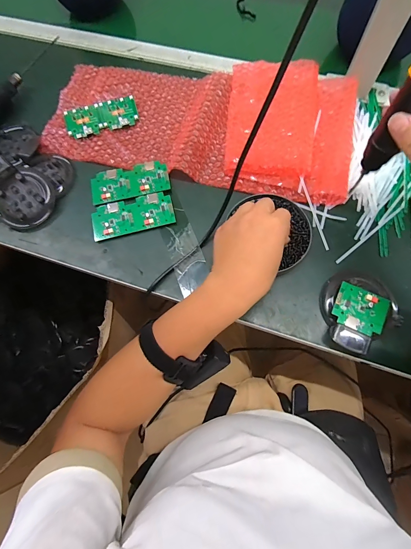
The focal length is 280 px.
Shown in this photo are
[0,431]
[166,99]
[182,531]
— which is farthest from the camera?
[0,431]

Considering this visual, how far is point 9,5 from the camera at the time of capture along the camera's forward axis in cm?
85.6

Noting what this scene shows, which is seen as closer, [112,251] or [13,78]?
[112,251]

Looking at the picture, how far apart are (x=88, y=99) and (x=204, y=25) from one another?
13.50 inches

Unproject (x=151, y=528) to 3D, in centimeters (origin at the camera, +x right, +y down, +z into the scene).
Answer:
(-4.3, 20.4, 22.8)

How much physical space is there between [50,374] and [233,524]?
778 millimetres

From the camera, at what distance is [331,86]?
445 mm

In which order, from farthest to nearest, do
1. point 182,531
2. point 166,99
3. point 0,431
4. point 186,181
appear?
point 0,431 → point 166,99 → point 186,181 → point 182,531

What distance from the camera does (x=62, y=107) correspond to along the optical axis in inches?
18.90

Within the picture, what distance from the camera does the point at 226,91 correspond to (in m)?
0.46

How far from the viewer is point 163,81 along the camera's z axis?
491 mm

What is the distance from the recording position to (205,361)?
35.5 centimetres

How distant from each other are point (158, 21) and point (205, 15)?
10.5 cm

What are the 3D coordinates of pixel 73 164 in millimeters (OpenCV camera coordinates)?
(-207, -172, 448)

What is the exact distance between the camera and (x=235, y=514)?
0.25 meters

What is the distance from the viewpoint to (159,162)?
0.44m

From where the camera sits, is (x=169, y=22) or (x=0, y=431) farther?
(x=0, y=431)

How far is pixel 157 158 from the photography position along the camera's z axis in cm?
44.2

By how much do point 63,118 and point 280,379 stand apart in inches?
23.40

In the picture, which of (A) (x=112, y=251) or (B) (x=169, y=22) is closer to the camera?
(A) (x=112, y=251)

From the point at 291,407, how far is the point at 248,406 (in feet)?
0.27

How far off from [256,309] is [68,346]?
78.5 cm

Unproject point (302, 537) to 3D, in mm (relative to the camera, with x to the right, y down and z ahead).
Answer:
(80, 217, 235)
